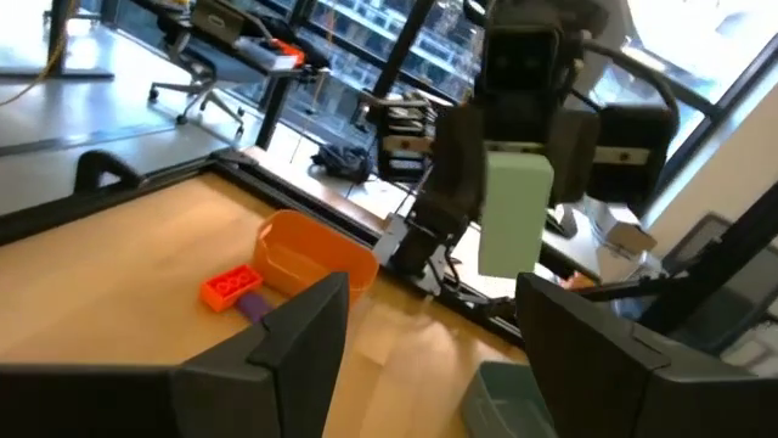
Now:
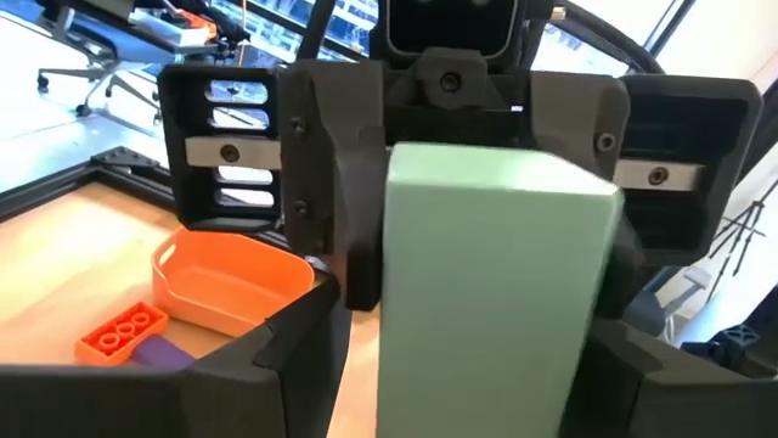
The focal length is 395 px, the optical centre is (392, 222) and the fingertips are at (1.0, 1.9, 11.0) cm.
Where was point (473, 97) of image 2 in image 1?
[524, 118]
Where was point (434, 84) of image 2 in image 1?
[505, 111]
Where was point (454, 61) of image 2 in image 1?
[516, 99]
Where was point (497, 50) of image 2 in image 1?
[542, 89]
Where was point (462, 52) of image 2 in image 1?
[521, 94]
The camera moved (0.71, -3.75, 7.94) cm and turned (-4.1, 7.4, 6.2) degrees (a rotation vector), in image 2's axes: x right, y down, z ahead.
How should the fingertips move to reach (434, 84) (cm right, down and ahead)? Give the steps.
Same point in image 1: (505, 111)
Lens distortion: small, but the shift is too small to rely on once the turn is undone
Depth by eye ≈ 14.5 cm
Right of the camera = (x − centre x) × depth / focal length = (434 − 392) × 14.5 / 395 = 1.5 cm
Down from the camera = (y − centre y) × depth / focal length = (84 − 222) × 14.5 / 395 = -5.1 cm
From the fingertips = (right, down, depth) − fingertips = (1.5, -5.1, 14.5) − (1.0, 1.9, 11.0) = (0.5, -7.0, 3.5) cm
Would the fingertips close on that exact spot? no
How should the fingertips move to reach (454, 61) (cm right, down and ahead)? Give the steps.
Same point in image 1: (516, 99)
Lens distortion: small, but the shift is too small to rely on once the turn is undone
Depth by eye ≈ 14.6 cm
Right of the camera = (x − centre x) × depth / focal length = (454 − 392) × 14.6 / 395 = 2.3 cm
Down from the camera = (y − centre y) × depth / focal length = (61 − 222) × 14.6 / 395 = -6.0 cm
From the fingertips = (right, down, depth) − fingertips = (2.3, -6.0, 14.6) − (1.0, 1.9, 11.0) = (1.3, -7.9, 3.6) cm
Would the fingertips close on that exact spot? no
